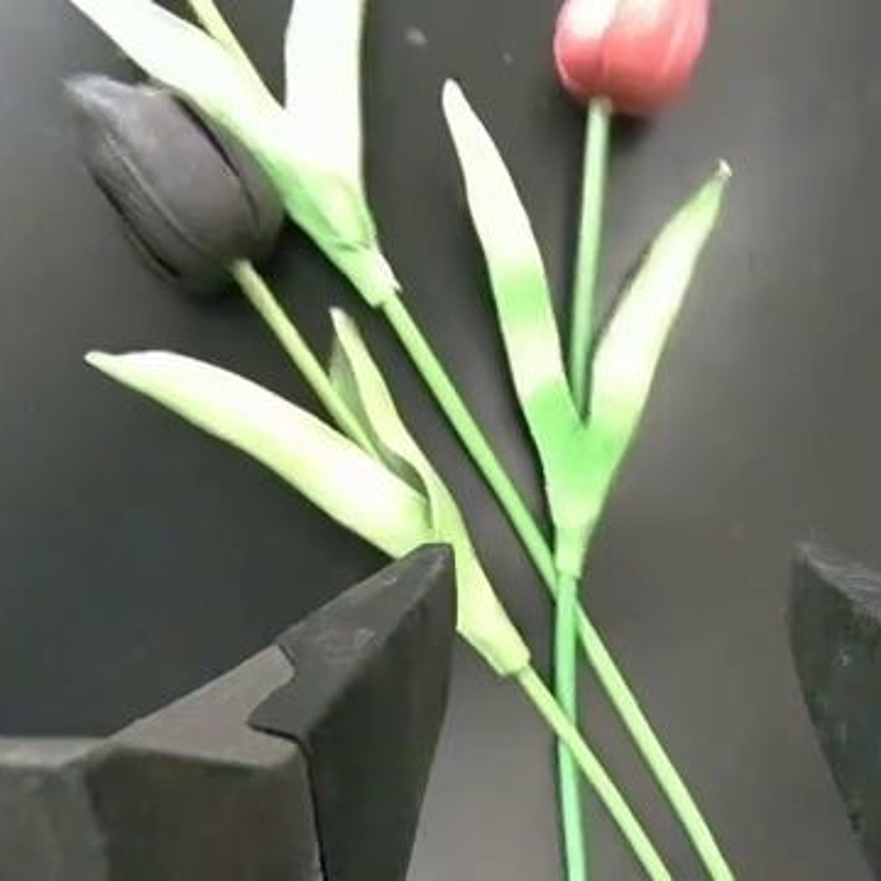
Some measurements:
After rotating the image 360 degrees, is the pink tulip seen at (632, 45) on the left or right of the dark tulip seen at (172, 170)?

Right

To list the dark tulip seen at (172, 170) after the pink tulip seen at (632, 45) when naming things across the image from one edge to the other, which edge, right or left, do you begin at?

Right

